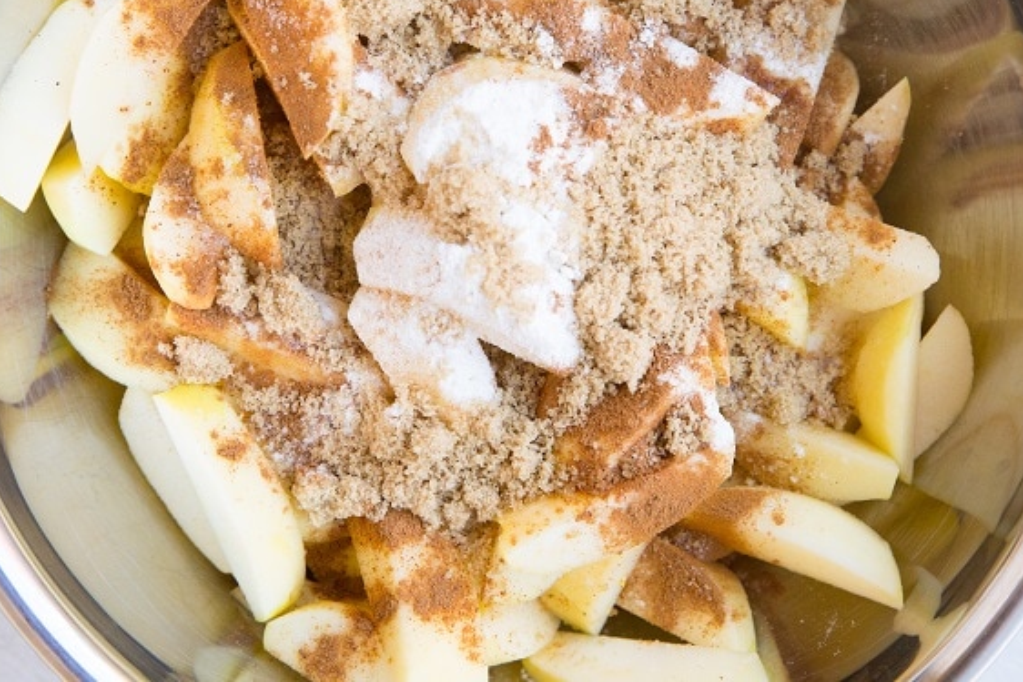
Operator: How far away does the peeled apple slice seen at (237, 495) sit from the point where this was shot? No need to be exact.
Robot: 38cm
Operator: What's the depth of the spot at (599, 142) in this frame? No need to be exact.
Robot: 39cm
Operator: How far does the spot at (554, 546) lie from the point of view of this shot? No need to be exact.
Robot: 38cm
